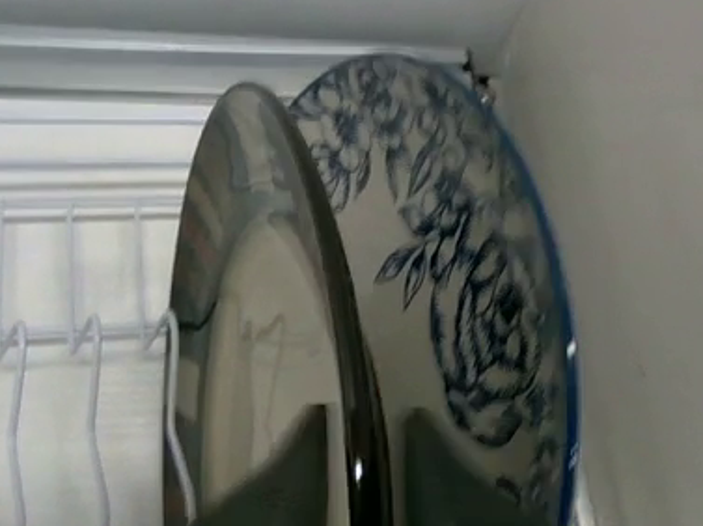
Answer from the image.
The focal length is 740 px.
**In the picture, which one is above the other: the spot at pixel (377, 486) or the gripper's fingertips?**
The gripper's fingertips.

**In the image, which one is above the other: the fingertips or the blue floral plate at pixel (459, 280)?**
The blue floral plate at pixel (459, 280).

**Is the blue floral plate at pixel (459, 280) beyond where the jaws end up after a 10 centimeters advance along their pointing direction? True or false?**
False.

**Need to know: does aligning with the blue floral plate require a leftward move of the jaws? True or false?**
False.

